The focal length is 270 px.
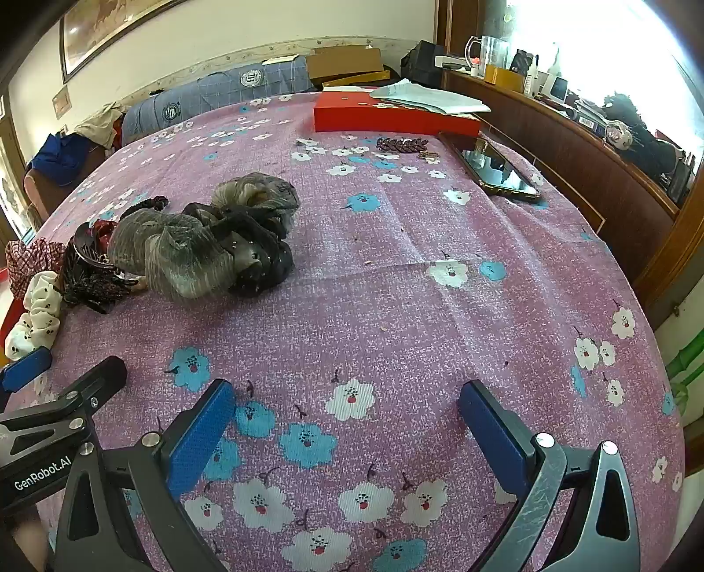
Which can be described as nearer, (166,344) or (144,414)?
(144,414)

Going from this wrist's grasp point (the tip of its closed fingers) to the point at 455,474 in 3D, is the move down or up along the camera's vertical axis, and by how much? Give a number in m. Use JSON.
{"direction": "down", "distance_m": 0.034}

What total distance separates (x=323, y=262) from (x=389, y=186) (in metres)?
0.105

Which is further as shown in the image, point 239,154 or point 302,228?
point 239,154

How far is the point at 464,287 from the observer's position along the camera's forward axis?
14.8 cm

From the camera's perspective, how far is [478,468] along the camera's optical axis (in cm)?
9.0

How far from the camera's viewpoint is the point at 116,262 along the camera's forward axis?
10.2cm

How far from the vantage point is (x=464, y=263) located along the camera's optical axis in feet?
0.523

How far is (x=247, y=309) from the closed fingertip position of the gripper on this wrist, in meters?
0.066

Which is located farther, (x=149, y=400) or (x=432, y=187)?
(x=432, y=187)

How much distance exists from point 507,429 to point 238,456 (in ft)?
0.342

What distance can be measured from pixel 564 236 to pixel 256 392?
26.0 cm

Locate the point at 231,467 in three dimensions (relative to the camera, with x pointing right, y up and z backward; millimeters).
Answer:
(-49, -70, -92)

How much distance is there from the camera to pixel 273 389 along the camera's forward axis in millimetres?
114

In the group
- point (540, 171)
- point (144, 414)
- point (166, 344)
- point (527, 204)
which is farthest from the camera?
point (540, 171)

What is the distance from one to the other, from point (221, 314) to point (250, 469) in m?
0.083

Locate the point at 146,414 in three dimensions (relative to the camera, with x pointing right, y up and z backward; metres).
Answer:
(-0.103, -0.056, -0.101)

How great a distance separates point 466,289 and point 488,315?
0.067ft

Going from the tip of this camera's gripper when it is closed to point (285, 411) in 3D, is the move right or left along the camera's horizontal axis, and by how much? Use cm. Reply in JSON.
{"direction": "left", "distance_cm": 2.8}

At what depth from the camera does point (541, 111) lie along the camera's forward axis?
31.4cm

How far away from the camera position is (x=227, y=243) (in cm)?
10.9

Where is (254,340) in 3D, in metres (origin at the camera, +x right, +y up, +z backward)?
(-0.046, -0.018, -0.129)

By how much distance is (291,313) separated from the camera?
13.9 cm

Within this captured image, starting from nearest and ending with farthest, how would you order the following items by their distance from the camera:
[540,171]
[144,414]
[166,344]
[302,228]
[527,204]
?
[144,414]
[166,344]
[302,228]
[527,204]
[540,171]

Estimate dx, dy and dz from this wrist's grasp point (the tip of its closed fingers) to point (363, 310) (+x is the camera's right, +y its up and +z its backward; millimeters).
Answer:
(7, 33, -10)

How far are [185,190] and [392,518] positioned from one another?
0.317m

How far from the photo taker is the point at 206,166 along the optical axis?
26.6 cm
